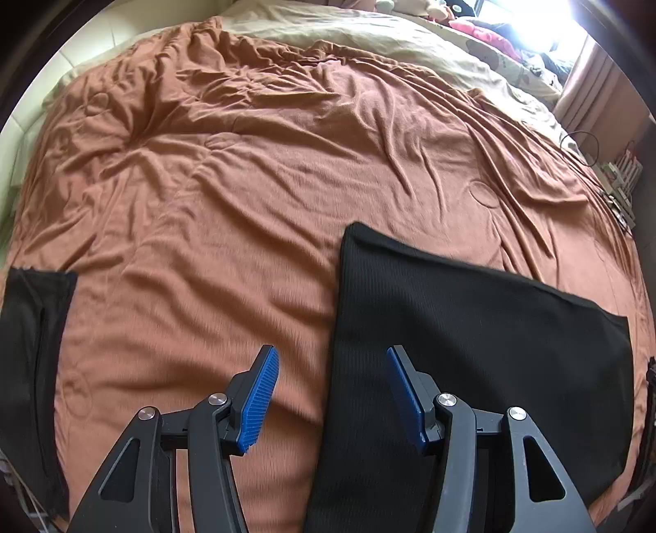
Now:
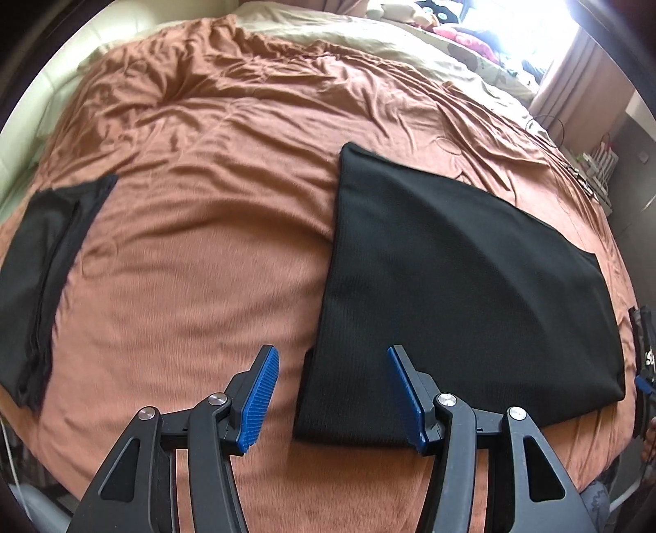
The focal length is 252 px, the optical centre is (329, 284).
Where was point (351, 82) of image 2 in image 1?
[360, 100]
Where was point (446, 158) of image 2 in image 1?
[482, 217]
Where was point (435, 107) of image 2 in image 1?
[466, 132]
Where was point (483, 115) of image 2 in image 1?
[519, 138]
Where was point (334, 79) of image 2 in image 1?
[338, 97]
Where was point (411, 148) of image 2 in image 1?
[439, 210]
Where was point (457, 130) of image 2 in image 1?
[493, 168]
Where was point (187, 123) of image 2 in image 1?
[149, 181]
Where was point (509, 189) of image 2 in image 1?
[551, 254]
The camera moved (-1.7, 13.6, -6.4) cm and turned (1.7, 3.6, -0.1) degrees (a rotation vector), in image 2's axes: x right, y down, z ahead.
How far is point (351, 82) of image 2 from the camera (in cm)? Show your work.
Match in image 1: (360, 100)
Lens distortion: too large to triangulate
Estimated depth ≈ 40.1 cm
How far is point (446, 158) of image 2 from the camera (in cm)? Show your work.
Match in image 1: (482, 217)
Lens distortion: too large to triangulate
Estimated depth ≈ 35.1 cm
